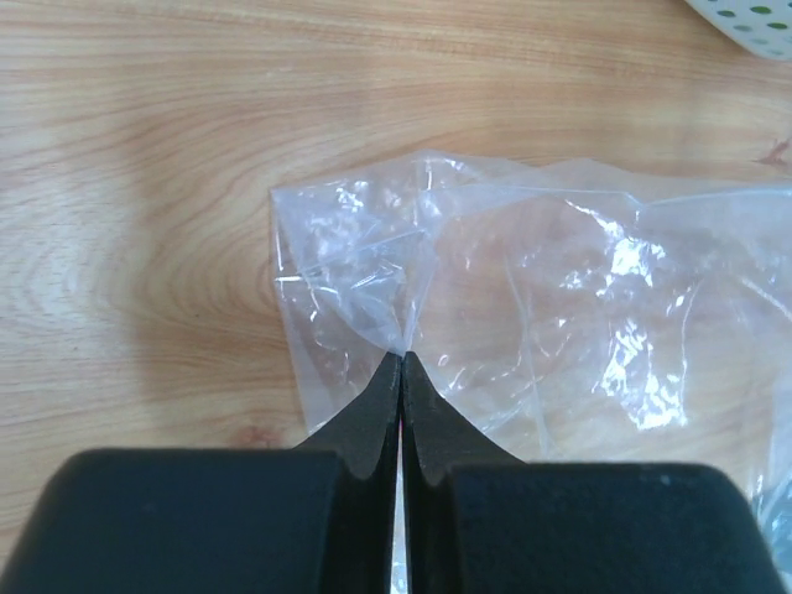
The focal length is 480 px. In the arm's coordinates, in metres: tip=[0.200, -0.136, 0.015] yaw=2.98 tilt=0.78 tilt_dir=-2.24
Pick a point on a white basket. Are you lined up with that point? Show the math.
White basket: pixel (757, 24)
Where the gripper would land if it went straight down: (384, 355)
Error right in the picture ≈ 0.123 m
Error up in the picture ≈ 0.109 m
Picture right, in the arm's axes = (cos(yaw), sin(yaw)) = (cos(2.98), sin(2.98)) = (-0.987, 0.161)
Picture up, in the arm's axes = (-sin(yaw), cos(yaw)) = (-0.161, -0.987)
Move = error right × picture right + error up × picture up = 0.123 × (-0.987, 0.161) + 0.109 × (-0.161, -0.987) = (-0.139, -0.088) m
Goal = tip + move = (0.200, -0.136) + (-0.139, -0.088) = (0.061, -0.224) m
Length of the move = √((-0.139)² + (-0.088)²) = 0.165 m
Lined up (within 0.02 m)? 0.165 ≥ 0.02, so no
